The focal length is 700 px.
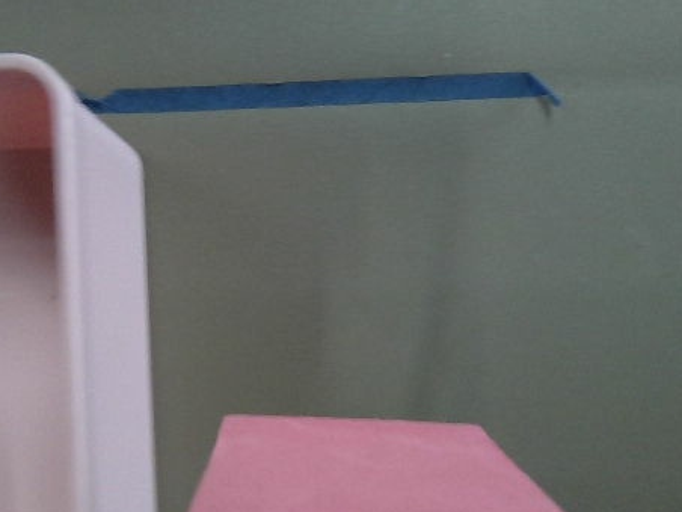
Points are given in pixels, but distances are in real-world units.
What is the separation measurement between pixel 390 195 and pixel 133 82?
0.381 ft

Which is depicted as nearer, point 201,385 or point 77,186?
point 77,186

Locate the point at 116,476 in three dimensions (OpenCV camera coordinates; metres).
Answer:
(-0.073, 0.072, 0.221)

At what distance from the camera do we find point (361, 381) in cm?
29.0

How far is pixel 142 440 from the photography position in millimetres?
266

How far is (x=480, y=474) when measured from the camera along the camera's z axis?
0.467 feet

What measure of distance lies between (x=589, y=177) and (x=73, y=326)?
208 millimetres

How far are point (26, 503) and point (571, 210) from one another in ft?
0.85

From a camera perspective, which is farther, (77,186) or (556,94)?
(556,94)

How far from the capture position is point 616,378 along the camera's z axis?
29.1 centimetres

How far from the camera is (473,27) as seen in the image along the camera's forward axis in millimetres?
287

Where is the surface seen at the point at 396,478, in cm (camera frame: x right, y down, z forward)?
(1.1, 4.4, 13.9)

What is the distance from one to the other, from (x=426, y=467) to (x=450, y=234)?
156mm

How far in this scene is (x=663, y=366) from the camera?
291mm

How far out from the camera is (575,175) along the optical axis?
0.948ft

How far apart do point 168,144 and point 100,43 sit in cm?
5.0

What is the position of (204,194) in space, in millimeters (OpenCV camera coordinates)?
(-57, -26, 288)

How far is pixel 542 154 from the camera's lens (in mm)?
289

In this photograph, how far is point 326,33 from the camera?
0.941 feet

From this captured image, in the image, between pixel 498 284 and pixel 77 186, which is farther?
pixel 498 284

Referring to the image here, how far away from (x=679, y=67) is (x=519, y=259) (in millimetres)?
97
